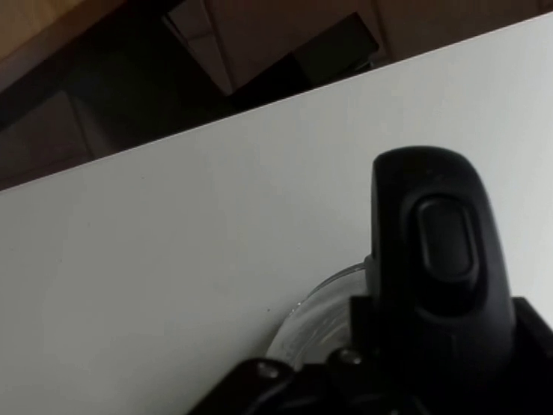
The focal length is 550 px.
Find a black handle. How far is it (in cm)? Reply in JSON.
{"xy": [439, 291], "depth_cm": 14.4}
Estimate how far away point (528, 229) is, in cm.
36.6
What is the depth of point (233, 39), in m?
1.08
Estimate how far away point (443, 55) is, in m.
0.35
